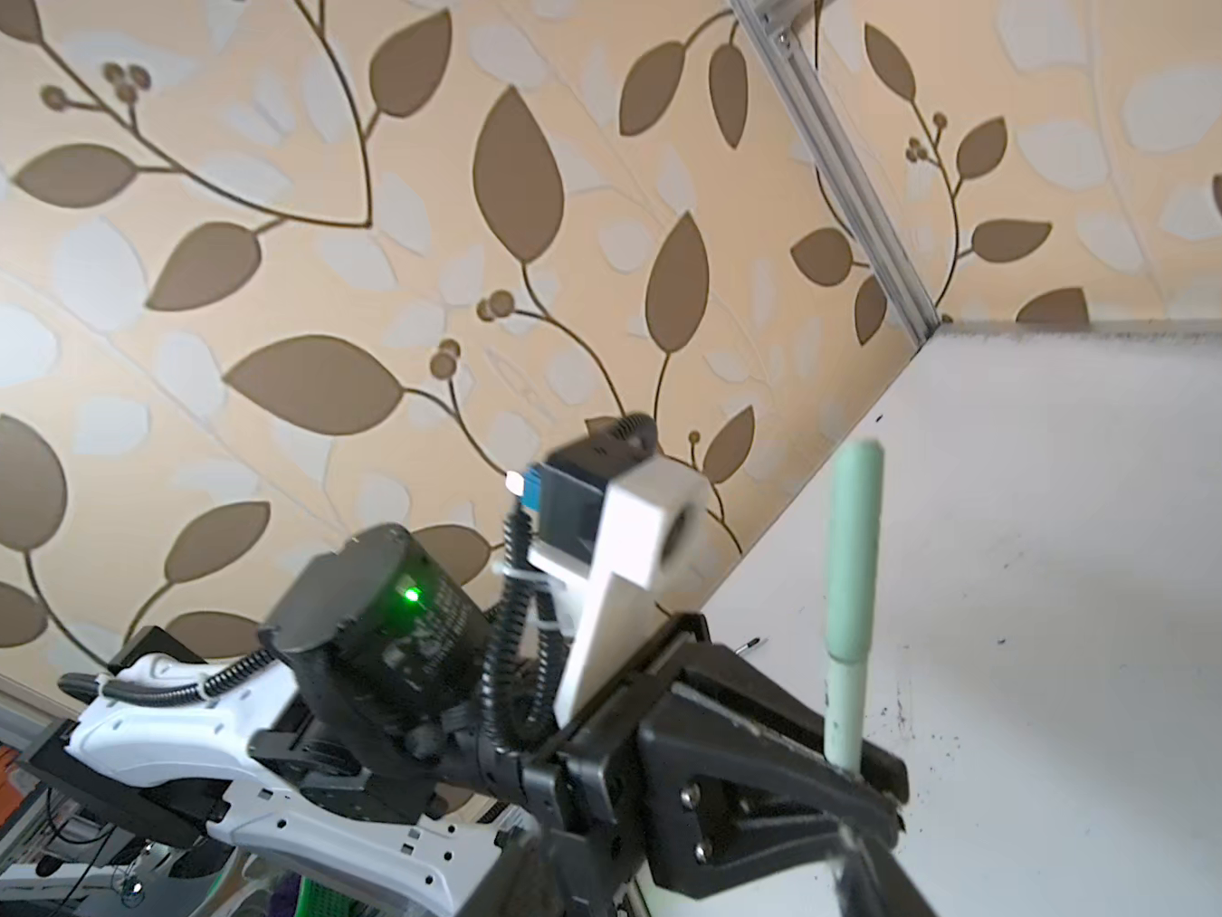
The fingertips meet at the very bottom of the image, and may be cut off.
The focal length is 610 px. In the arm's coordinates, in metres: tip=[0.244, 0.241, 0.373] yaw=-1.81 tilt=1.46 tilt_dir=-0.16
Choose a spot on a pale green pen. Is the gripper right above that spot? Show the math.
Pale green pen: at (854, 520)
Spot straight below the gripper: below the image
Offset right in the image ≈ 0.041 m
Offset up in the image ≈ 0.077 m
Image right, in the arm's axes = (cos(yaw), sin(yaw)) = (cos(-1.81), sin(-1.81)) = (-0.237, -0.972)
Image up, in the arm's axes = (-sin(yaw), cos(yaw)) = (0.972, -0.237)
Move = offset right × image right + offset up × image up = 0.041 × (-0.237, -0.972) + 0.077 × (0.972, -0.237) = (0.065, -0.058) m
Goal = tip + move = (0.244, 0.241) + (0.065, -0.058) = (0.309, 0.183) m
Length of the move = √(0.065² + (-0.058)²) = 0.087 m
Lined up (within 0.02 m)? 0.087 ≥ 0.02, so no
